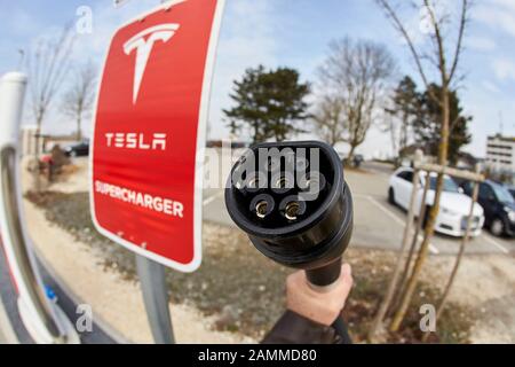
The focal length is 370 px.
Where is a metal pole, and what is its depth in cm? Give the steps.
Pixel: (156, 299)
Opposite edges: (145, 257), (166, 343)
Span in the image = sqrt((166 - 145)**2 + (343 - 257)**2) = 89 px
True span ~ 32.0 cm
Distance = focal length * true span / span in the image = 370 * 32.0 / 89 = 133.0 cm
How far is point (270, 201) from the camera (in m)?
0.613
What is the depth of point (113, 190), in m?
1.329
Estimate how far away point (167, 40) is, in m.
1.146
